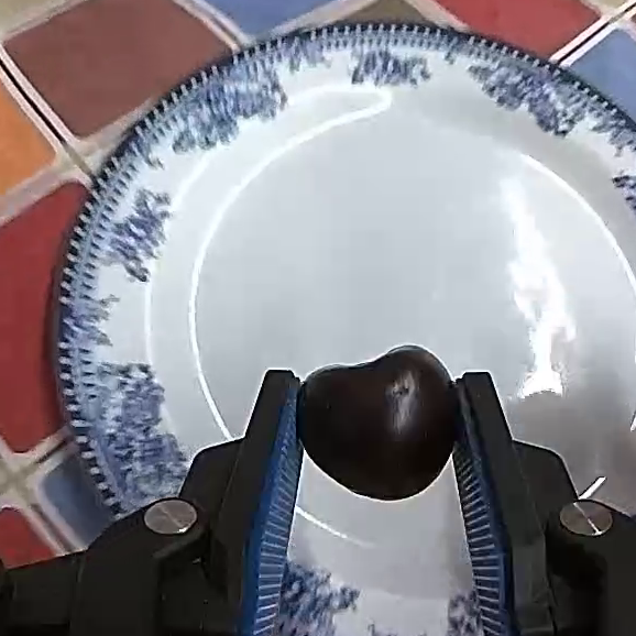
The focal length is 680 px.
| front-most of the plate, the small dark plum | the small dark plum |
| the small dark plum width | 27 mm |
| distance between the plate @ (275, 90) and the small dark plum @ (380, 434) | 144 mm |
